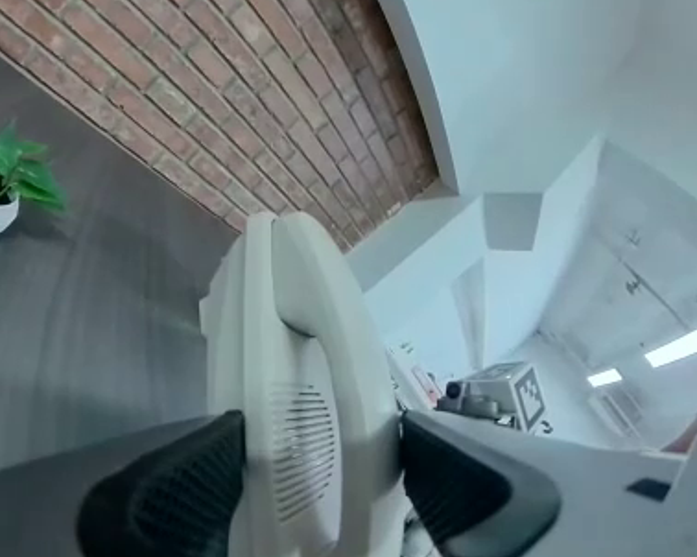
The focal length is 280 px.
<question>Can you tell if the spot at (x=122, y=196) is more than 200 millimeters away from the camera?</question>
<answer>yes</answer>
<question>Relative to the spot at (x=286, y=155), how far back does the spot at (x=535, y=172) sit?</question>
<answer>161 millimeters</answer>
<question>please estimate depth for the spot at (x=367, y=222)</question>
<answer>1049 millimeters</answer>
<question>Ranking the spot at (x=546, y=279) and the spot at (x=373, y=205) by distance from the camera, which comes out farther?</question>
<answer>the spot at (x=546, y=279)</answer>
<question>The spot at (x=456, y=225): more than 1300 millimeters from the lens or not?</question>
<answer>no</answer>
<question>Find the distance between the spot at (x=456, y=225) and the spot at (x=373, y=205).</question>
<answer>318 millimeters</answer>
